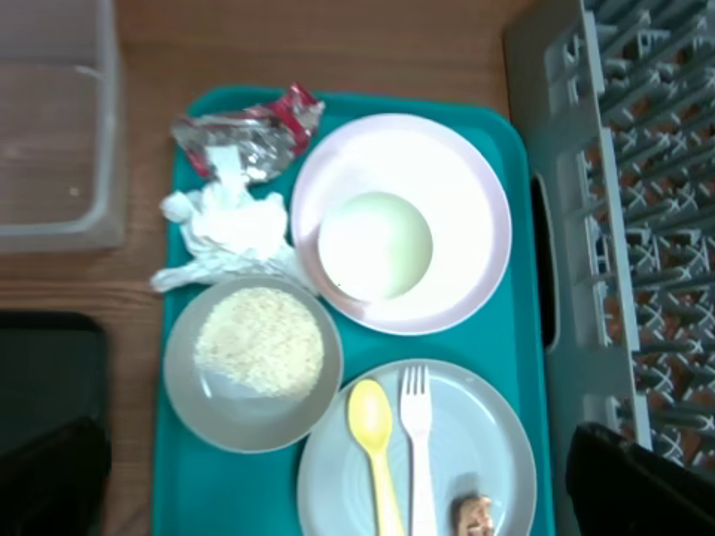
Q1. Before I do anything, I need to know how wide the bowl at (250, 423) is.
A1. roughly 12.2 centimetres

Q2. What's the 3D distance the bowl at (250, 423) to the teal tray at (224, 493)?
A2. roughly 5.7 centimetres

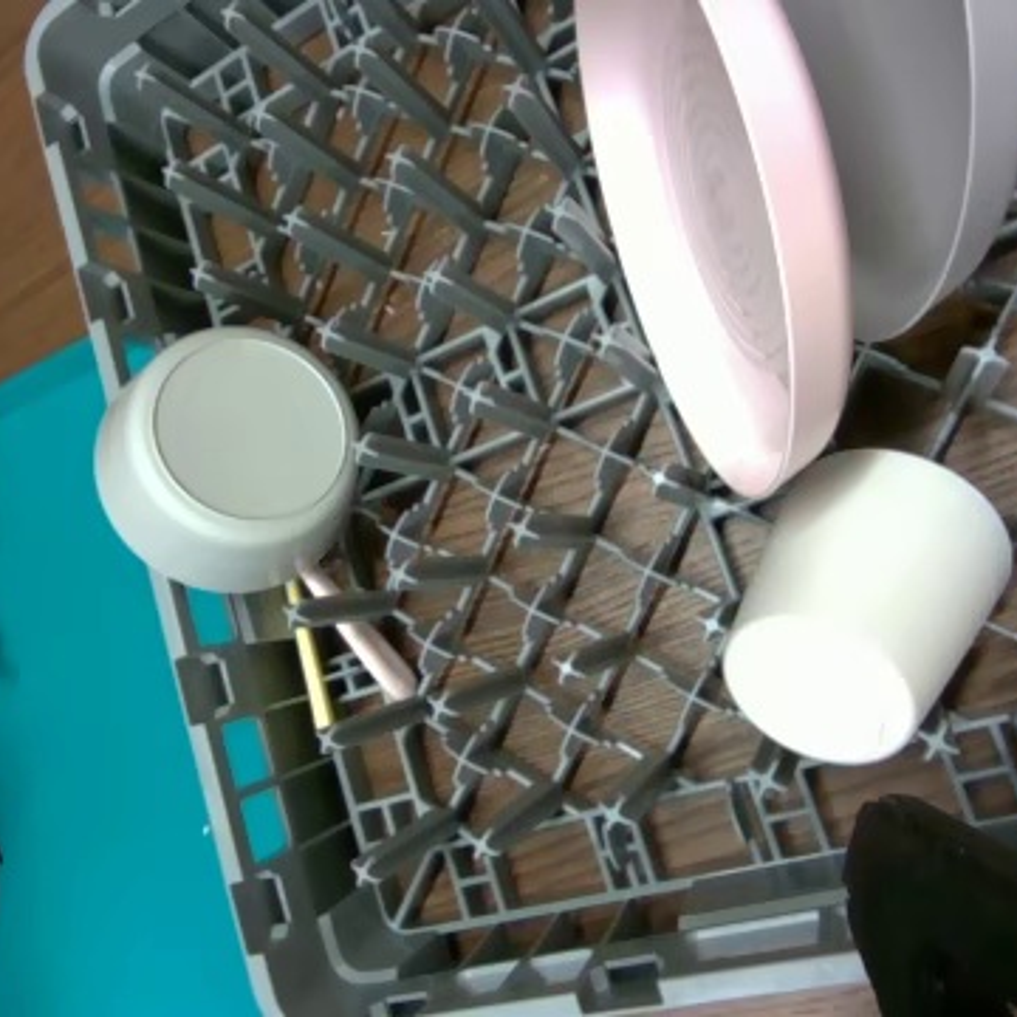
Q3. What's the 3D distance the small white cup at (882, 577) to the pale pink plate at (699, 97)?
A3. roughly 16.6 centimetres

